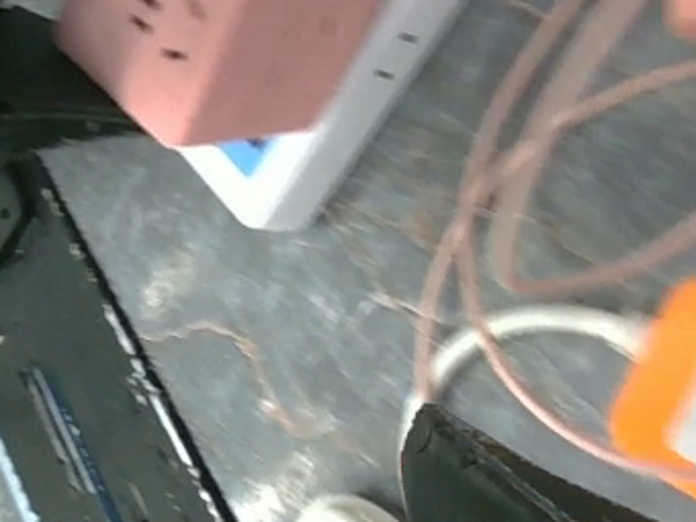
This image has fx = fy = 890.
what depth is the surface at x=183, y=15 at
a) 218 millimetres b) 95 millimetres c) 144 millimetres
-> a
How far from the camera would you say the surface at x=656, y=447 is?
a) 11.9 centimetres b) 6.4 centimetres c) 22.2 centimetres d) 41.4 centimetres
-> c
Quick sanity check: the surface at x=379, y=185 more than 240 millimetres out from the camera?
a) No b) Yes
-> b
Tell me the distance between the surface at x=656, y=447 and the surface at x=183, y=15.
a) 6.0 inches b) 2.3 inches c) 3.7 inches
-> a
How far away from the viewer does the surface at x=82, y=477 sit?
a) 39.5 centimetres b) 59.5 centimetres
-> a
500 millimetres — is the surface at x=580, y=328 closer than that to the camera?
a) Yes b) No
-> a
